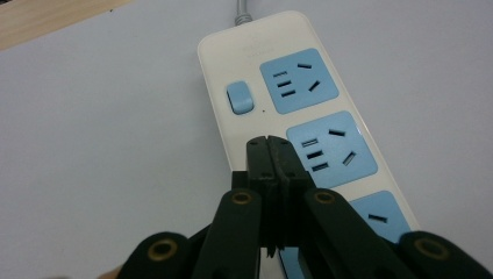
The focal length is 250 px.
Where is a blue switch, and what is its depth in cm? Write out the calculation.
Pixel: (241, 95)
Edges: (229, 101), (250, 94)
Size in the image = sqrt((250 - 229)**2 + (101 - 94)**2) = 22 px
Real size ~ 1.2 cm
Depth = focal length * real size / size in the image = 250 * 1.2 / 22 = 13.6 cm
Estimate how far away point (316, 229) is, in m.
0.062
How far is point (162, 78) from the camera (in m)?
0.183
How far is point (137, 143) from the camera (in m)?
0.165
